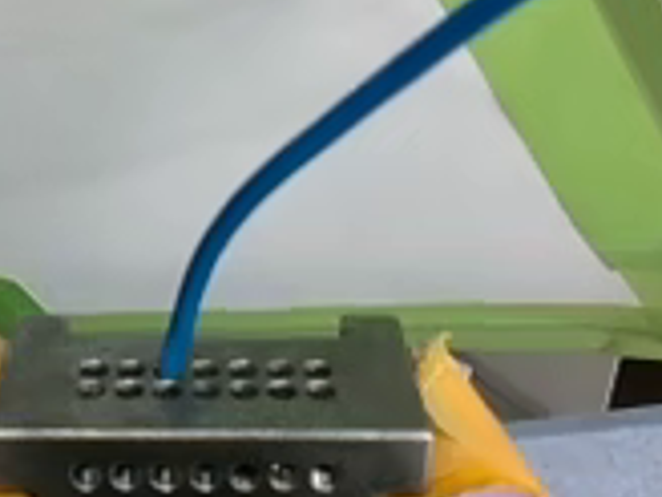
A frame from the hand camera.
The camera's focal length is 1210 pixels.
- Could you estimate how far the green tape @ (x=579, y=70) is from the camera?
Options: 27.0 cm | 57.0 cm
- 27.0 cm
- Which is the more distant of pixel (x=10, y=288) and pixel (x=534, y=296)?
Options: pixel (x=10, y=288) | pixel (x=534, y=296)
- pixel (x=10, y=288)
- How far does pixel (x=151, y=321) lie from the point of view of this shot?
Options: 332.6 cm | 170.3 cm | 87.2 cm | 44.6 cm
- 44.6 cm
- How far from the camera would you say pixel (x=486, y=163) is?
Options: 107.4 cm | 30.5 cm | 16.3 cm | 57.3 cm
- 30.5 cm
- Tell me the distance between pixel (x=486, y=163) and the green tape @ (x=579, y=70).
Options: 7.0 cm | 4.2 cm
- 4.2 cm
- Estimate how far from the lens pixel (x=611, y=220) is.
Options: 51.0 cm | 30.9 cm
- 30.9 cm
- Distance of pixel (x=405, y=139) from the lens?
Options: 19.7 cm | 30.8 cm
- 30.8 cm
